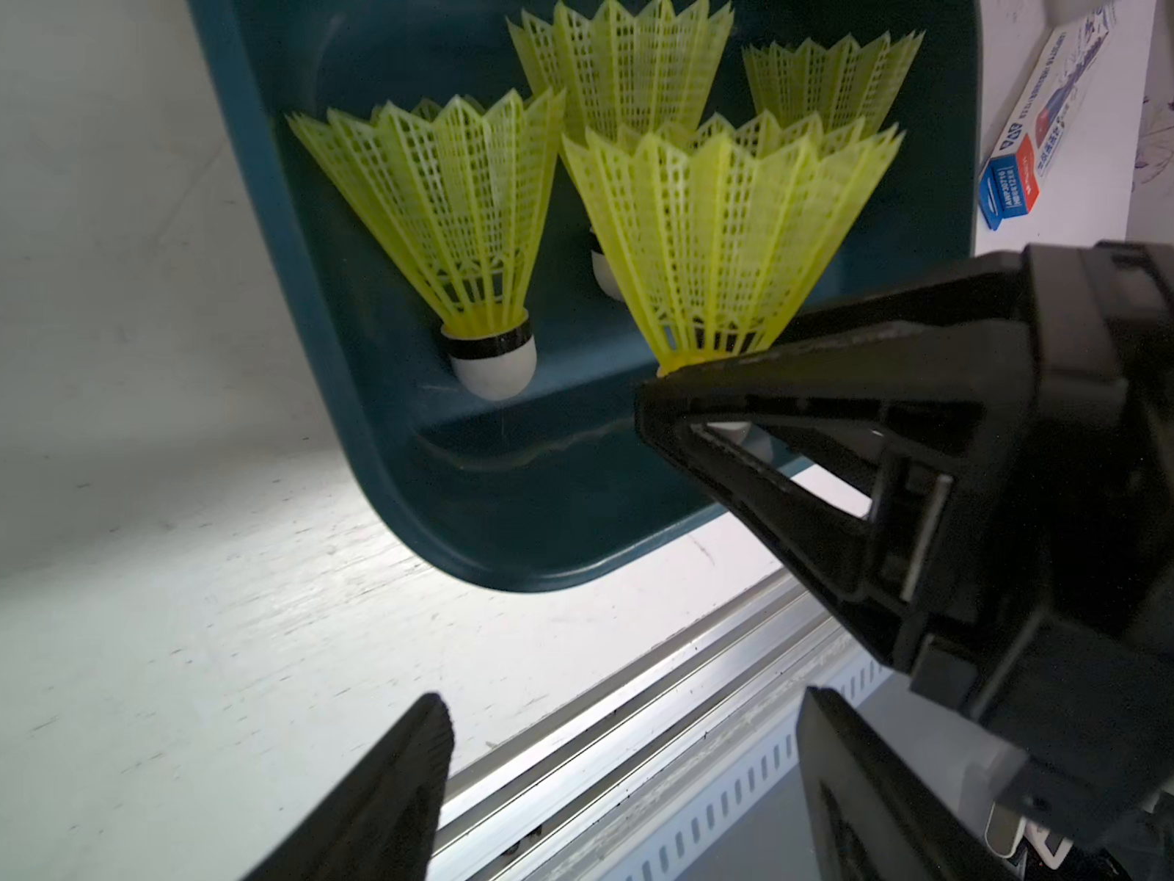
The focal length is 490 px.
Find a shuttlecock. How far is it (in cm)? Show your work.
Position in the image: (721, 212)
Edge pixels: (608, 256), (870, 194)
Span in the image = √((870 - 608)² + (256 - 194)²) = 269 px
Physical span ≈ 6.1 cm
Distance from the camera = focal length × physical span / span in the image = 490 × 6.1 / 269 = 11.1 cm
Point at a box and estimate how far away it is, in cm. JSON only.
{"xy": [1015, 172], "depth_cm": 32.2}
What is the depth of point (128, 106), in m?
0.115
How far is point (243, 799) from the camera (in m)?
0.153
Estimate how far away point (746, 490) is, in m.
0.119
